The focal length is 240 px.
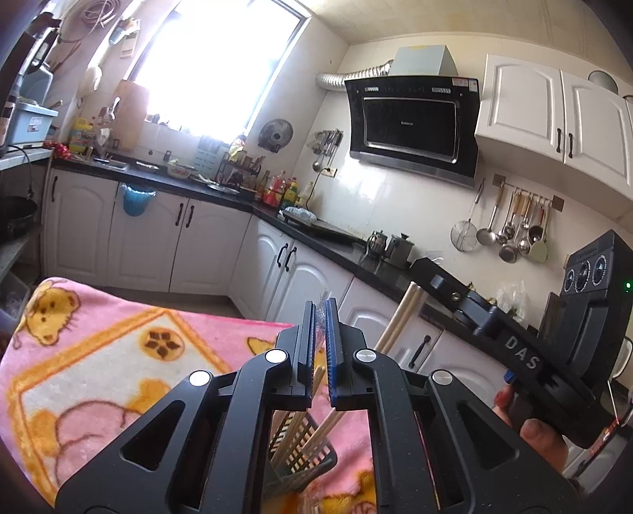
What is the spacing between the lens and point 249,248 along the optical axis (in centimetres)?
143.4

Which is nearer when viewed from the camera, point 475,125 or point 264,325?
point 264,325

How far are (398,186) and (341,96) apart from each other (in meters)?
1.130

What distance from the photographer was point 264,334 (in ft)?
1.773

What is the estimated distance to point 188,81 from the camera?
1.304 meters

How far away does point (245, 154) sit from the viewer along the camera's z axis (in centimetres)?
171.7

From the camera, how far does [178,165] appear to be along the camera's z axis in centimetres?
134.4

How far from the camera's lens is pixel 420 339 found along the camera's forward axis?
0.692m

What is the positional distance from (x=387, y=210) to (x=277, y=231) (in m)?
0.690

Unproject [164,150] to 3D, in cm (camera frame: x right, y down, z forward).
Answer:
(-107.1, -71.6, 137.2)

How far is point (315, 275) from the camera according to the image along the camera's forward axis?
1.046m

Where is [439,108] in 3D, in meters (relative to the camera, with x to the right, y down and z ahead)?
(0.642, -0.748, 0.986)

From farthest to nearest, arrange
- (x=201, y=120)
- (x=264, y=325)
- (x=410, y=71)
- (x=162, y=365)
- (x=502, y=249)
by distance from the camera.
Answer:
1. (x=201, y=120)
2. (x=410, y=71)
3. (x=502, y=249)
4. (x=264, y=325)
5. (x=162, y=365)

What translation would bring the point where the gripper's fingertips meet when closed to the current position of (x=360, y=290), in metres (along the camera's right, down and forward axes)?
(0.163, 0.104, 0.747)

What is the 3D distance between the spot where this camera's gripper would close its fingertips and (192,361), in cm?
35.4

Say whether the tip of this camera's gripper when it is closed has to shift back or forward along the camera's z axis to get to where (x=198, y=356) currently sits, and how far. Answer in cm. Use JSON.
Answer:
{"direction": "forward", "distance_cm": 24.9}

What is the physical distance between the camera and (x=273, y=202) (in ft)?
5.677

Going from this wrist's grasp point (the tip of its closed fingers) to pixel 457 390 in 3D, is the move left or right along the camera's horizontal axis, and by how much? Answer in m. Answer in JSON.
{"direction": "right", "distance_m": 0.043}

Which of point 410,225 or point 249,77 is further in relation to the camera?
point 249,77

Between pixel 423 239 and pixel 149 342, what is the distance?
4.314 feet

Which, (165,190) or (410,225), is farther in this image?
(410,225)

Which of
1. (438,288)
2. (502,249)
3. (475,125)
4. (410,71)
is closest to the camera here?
(438,288)

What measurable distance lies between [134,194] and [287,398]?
117.5 cm

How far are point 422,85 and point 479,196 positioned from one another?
2.184 ft

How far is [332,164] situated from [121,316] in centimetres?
176.3

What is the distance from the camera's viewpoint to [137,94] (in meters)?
1.038

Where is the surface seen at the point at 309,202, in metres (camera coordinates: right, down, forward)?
(-0.049, -0.398, 1.922)
